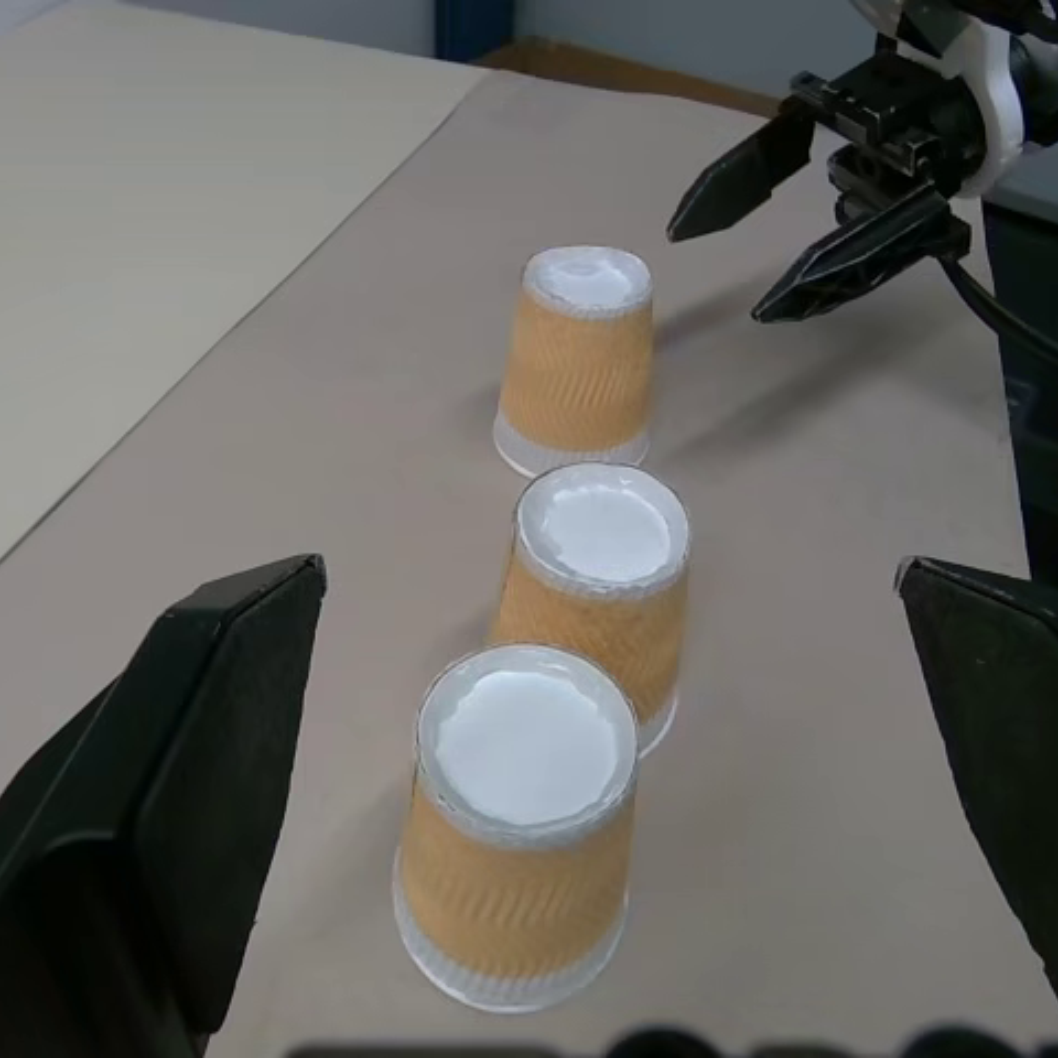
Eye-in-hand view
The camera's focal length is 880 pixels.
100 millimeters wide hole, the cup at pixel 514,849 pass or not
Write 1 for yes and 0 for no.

1

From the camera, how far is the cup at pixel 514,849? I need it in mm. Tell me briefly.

The range from the camera to the cup at pixel 514,849 is 193 millimeters.

